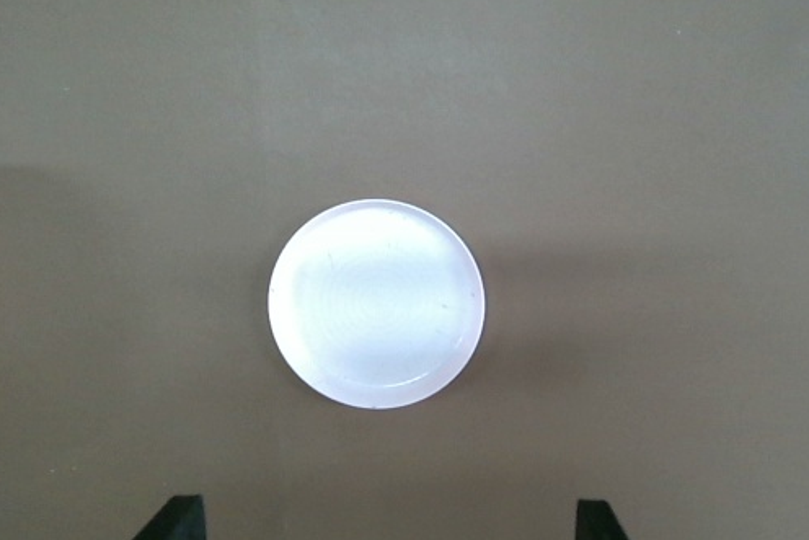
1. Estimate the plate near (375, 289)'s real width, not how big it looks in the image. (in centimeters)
18.5 cm
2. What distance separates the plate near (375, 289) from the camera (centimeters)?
55.7 cm
